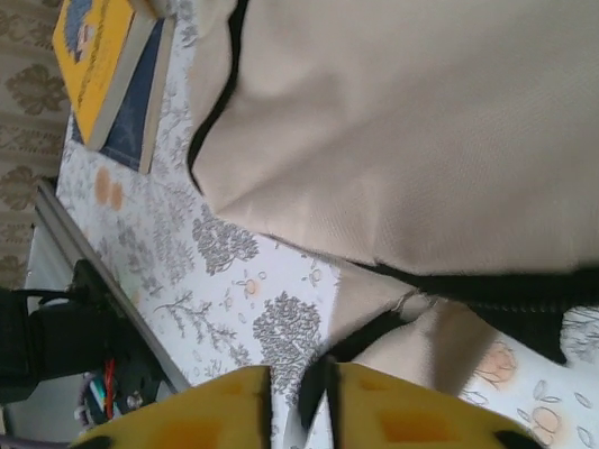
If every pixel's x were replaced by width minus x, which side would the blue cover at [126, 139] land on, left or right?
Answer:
Right.
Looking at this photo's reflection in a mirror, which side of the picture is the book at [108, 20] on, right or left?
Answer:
Right.
